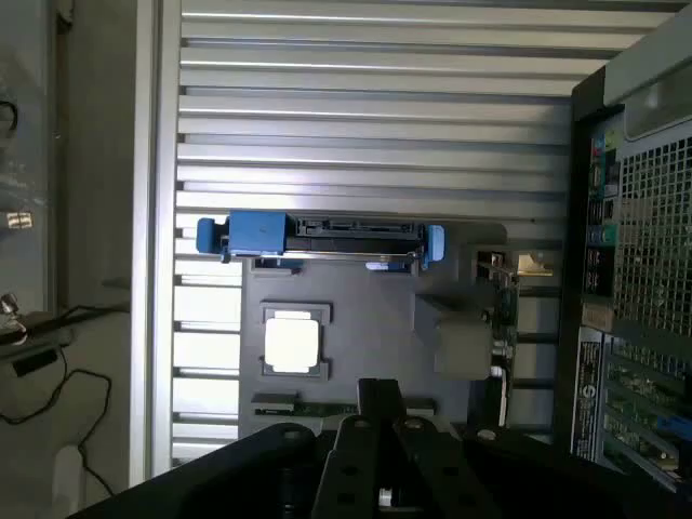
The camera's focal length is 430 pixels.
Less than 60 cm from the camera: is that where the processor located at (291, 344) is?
yes
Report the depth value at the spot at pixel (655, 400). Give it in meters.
roughly 0.275 m
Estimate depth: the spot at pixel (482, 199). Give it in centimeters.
roughly 35.4 cm
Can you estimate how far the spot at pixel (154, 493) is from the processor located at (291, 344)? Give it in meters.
roughly 0.263 m
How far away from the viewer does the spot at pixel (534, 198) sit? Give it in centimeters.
roughly 35.3 cm
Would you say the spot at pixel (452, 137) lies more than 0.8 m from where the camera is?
no
